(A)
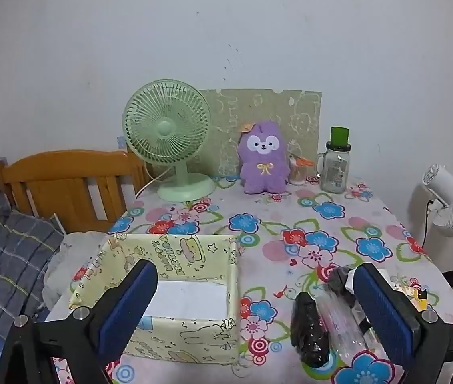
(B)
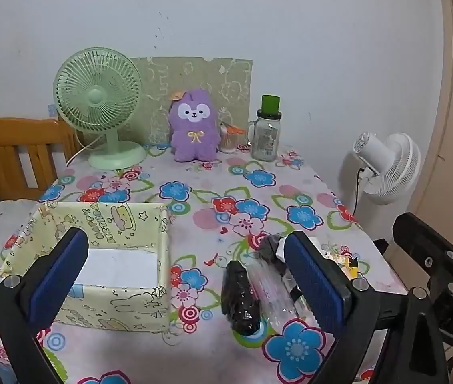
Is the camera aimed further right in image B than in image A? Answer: Yes
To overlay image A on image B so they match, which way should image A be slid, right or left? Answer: Left
